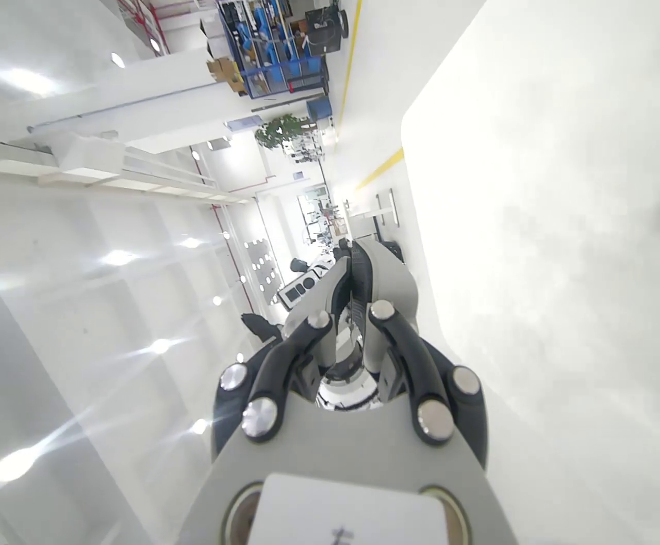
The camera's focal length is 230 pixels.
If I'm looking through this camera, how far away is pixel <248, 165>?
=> 8.66 m.
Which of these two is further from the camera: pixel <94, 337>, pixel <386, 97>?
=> Pixel <94, 337>.
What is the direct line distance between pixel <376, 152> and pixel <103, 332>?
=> 6.53 m.
